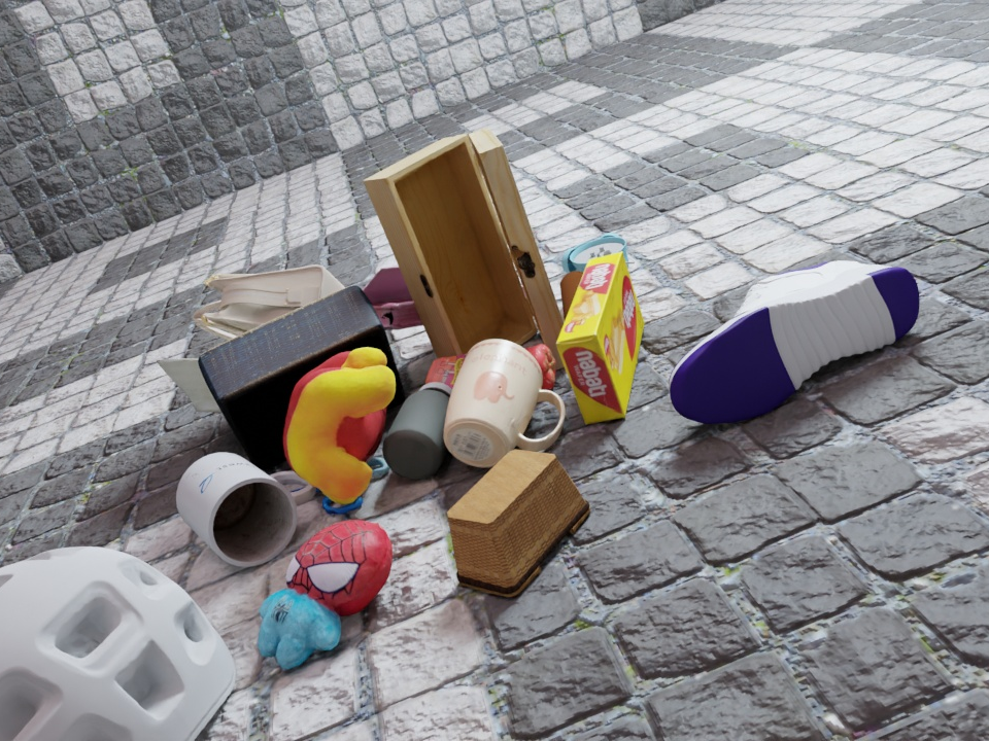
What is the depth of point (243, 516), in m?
0.85
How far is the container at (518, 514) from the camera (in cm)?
73.6
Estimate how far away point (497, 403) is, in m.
0.85
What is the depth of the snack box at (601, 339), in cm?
94.1
